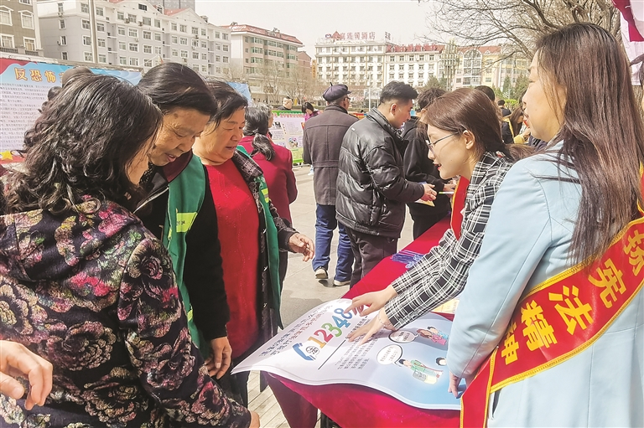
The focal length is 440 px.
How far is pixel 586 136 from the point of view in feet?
2.92

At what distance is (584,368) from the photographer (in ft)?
2.78

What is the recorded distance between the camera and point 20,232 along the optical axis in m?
0.78

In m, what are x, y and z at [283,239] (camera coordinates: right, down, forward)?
(-0.17, 0.12, 2.00)

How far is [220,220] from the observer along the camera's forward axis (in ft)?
5.51

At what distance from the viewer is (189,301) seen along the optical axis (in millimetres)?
1521

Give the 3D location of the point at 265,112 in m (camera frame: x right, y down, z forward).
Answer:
(-0.41, -0.73, 3.18)

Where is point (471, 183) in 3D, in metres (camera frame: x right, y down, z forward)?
(0.48, -0.10, 1.40)

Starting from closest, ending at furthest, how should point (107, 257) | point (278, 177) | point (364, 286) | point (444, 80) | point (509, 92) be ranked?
point (107, 257), point (364, 286), point (278, 177), point (509, 92), point (444, 80)

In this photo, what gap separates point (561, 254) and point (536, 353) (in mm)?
206

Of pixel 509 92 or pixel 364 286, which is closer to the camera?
pixel 364 286

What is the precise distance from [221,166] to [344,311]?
2.48 feet

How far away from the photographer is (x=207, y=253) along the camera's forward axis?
4.98 feet

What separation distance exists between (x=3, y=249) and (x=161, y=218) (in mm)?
608

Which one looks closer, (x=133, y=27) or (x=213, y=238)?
(x=213, y=238)

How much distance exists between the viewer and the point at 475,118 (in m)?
1.53

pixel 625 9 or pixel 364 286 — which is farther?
pixel 625 9

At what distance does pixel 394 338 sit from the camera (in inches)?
52.1

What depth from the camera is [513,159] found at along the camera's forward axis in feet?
4.83

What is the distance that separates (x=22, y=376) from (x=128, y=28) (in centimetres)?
6249

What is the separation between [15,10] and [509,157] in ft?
152

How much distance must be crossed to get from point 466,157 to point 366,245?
67.9 inches

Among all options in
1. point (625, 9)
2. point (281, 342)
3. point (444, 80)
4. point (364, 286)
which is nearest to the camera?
point (281, 342)
